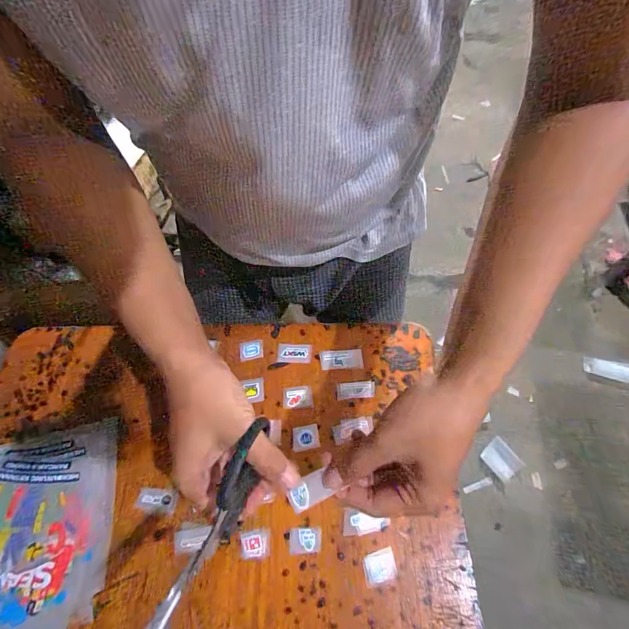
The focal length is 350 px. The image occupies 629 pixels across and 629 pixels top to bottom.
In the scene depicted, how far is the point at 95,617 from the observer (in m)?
0.36

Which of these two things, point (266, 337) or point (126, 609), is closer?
point (126, 609)

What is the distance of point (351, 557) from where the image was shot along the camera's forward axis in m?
0.38

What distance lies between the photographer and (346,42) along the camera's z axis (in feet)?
0.65

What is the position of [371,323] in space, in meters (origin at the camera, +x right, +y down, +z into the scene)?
(0.082, 0.013, 0.505)

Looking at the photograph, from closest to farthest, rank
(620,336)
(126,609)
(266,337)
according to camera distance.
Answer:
(126,609) < (266,337) < (620,336)

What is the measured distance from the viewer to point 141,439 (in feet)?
1.43

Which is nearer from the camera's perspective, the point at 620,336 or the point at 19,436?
the point at 19,436

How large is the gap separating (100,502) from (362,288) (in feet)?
1.38

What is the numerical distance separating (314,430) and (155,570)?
220 mm

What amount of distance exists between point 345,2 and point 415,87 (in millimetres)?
92

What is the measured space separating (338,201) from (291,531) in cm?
35.2

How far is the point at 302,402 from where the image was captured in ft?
1.50

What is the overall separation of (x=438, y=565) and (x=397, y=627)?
0.07 meters

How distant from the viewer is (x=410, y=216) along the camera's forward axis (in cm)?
45.9

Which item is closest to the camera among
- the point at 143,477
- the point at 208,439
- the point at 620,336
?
the point at 208,439

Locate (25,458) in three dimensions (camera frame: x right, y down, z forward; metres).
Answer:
(-0.353, 0.175, 0.431)

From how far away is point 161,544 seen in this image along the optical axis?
1.262 feet

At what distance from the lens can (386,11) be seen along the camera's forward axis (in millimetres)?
184

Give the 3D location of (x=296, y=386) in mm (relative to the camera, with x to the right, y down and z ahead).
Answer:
(-25, 95, 470)

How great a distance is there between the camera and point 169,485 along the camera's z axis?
1.367 ft

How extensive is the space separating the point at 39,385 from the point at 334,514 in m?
0.42
